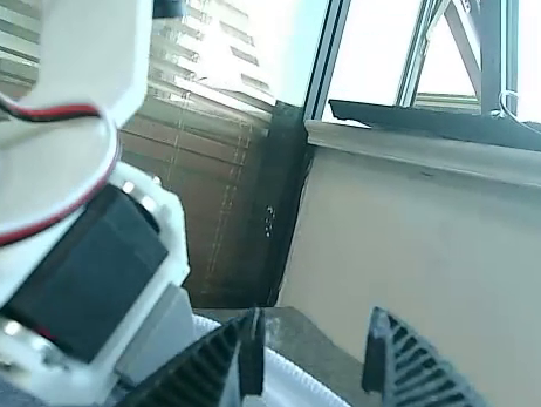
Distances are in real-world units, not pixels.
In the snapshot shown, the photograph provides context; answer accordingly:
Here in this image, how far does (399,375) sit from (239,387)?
0.036 m

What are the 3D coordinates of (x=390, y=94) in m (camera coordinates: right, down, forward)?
(0.178, -0.161, 0.779)

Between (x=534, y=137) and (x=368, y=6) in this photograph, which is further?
(x=368, y=6)

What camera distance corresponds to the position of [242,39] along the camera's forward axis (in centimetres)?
75.0

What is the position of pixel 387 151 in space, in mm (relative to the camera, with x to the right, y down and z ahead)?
(142, -63, 636)

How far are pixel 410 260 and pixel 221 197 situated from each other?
0.307 metres

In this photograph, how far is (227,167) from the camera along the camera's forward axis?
786 mm

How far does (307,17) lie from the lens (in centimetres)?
77.2

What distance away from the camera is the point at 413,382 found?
95 mm

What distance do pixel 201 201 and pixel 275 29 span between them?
26.7 centimetres

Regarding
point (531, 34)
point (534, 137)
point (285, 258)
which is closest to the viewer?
point (534, 137)

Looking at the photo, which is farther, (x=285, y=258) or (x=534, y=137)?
(x=285, y=258)

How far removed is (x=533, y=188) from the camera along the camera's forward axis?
481mm

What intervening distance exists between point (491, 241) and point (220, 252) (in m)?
0.425

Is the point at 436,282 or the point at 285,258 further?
the point at 285,258

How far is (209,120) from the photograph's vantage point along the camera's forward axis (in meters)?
0.753

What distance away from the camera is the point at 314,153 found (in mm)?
800

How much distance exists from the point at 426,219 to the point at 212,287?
14.66 inches

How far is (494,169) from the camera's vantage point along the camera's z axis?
50.8 centimetres

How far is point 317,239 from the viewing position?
77.9 centimetres

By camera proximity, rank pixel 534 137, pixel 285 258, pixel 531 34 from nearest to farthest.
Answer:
pixel 534 137 → pixel 531 34 → pixel 285 258

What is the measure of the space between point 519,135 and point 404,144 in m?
0.153

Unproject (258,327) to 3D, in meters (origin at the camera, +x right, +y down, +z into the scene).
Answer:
(-0.003, 0.028, 0.118)
